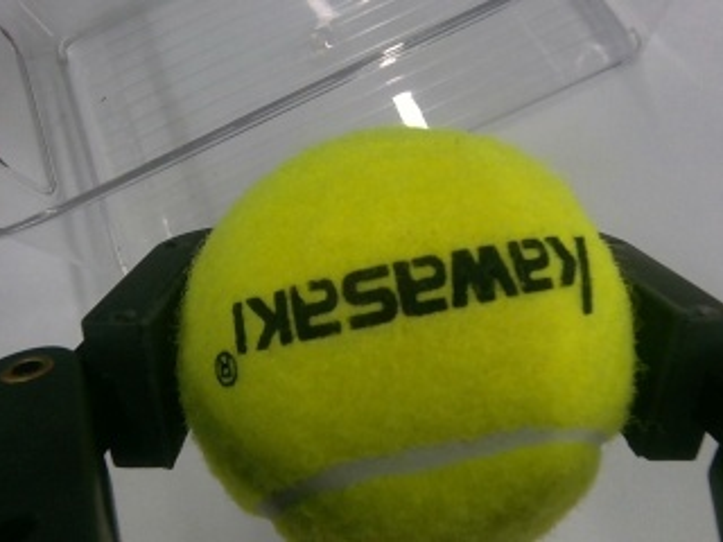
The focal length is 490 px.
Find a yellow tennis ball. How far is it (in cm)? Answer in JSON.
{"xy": [407, 355], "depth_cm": 5.9}
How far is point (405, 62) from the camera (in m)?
0.230
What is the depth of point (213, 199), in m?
0.225
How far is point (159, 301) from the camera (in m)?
0.076
